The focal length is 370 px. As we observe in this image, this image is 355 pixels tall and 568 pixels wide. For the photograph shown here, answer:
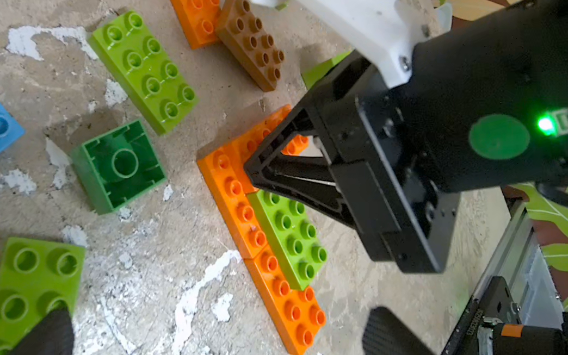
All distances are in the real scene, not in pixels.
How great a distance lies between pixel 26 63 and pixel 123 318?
0.123 m

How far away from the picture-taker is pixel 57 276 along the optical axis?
0.474 ft

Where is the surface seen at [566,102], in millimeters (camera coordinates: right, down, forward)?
(77, -21, 115)

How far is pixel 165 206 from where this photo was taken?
19.7 centimetres

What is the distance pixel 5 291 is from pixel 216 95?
152 millimetres

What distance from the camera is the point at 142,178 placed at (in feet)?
0.570

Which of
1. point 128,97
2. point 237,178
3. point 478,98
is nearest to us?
point 478,98

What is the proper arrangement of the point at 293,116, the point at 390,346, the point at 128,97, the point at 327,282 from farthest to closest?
the point at 327,282, the point at 128,97, the point at 293,116, the point at 390,346

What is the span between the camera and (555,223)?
652mm

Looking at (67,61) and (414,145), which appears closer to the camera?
(414,145)

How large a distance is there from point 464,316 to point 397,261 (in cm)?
34.7

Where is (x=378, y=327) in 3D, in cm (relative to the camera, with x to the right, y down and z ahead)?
(2.2, 3.3, 9.9)

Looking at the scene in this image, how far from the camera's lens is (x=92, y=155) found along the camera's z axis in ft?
0.516

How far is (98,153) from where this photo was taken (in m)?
0.159

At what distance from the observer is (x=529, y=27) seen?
0.390 feet

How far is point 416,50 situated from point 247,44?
0.399 ft

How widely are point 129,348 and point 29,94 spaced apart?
122mm

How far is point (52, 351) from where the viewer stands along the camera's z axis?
0.270 feet

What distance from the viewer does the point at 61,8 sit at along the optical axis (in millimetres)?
165

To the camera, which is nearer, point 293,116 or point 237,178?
point 293,116

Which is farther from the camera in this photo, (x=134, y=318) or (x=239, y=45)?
(x=239, y=45)

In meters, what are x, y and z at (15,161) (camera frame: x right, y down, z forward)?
(-0.118, -0.006, 0.145)

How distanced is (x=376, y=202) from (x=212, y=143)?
125 mm
